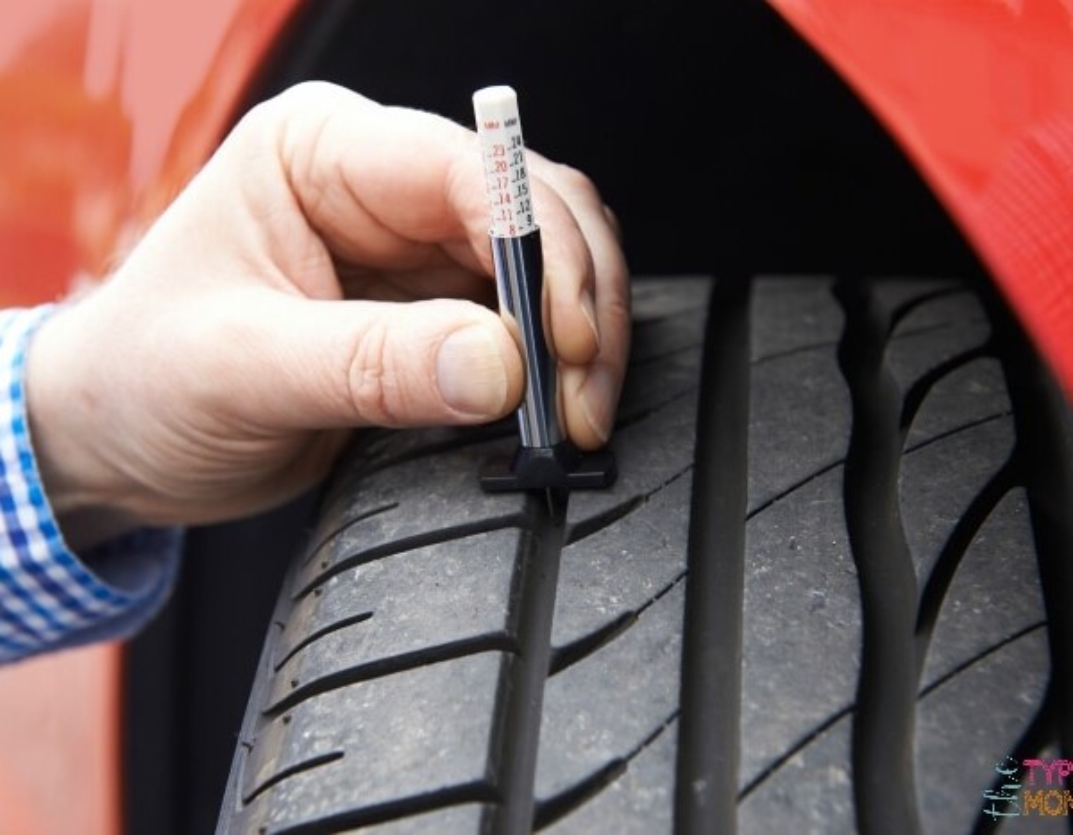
Which one is more in the foreground, the spot at pixel (748, 202) or the spot at pixel (589, 360)? Reply in plain English.
Looking at the spot at pixel (748, 202) and the spot at pixel (589, 360), what sits nearer the lens is the spot at pixel (589, 360).
How far apart, point to point, are the spot at pixel (219, 619) and the black plastic gauge base seen at (549, 469)? Report lengths in meters. Reply in plain English.
The estimated distance from the black plastic gauge base seen at (549, 469) to the spot at pixel (219, 619) is 0.119 meters.
The black plastic gauge base seen at (549, 469) closer than the spot at pixel (219, 619)?
Yes
How far does the camera sit from the spot at pixel (186, 685)? Report lengths in meters. Reply in plain English.
Looking through the camera, the spot at pixel (186, 685) is about 0.460 meters away.
